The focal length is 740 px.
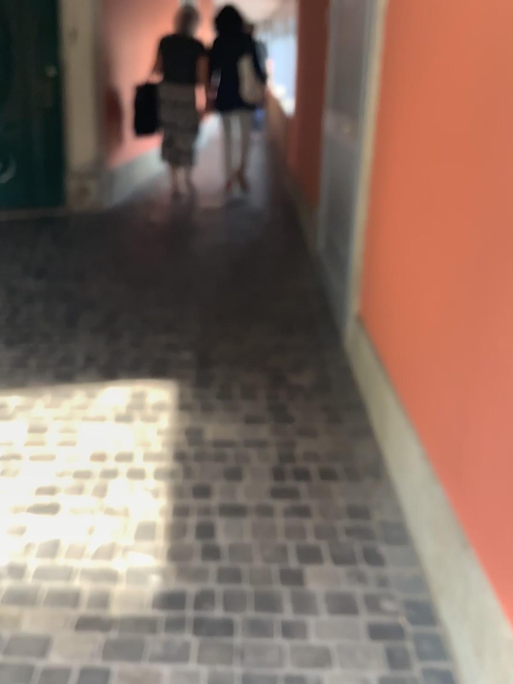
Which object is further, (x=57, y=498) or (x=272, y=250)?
(x=272, y=250)

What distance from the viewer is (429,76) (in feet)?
7.48

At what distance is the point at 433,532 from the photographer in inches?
83.4

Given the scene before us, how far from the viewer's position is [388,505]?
2.44 metres

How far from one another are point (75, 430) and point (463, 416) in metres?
1.49

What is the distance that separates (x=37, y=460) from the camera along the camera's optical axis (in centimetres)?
259

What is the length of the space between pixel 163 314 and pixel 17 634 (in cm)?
218

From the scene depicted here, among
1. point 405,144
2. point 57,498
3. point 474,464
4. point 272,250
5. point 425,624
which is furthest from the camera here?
point 272,250

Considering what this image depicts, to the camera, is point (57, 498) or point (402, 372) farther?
point (402, 372)

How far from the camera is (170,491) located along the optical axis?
2.46 m

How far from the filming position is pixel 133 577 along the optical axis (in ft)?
6.84

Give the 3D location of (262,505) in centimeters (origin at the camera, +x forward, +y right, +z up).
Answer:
(242, 2, -52)

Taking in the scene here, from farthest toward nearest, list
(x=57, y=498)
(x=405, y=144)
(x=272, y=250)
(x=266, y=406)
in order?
(x=272, y=250) → (x=266, y=406) → (x=405, y=144) → (x=57, y=498)

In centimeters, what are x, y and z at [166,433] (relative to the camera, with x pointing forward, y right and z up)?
(280, -33, -34)

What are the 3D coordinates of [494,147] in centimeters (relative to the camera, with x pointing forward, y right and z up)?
(171, 55, 45)

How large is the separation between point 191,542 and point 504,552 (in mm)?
963

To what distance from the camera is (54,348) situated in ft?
11.3

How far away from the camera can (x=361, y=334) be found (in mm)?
3311

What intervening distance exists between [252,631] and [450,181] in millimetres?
1315

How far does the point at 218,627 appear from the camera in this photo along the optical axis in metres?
1.93

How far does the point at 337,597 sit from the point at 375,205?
66.0 inches

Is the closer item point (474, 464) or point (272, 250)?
point (474, 464)

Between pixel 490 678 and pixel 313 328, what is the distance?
232 centimetres
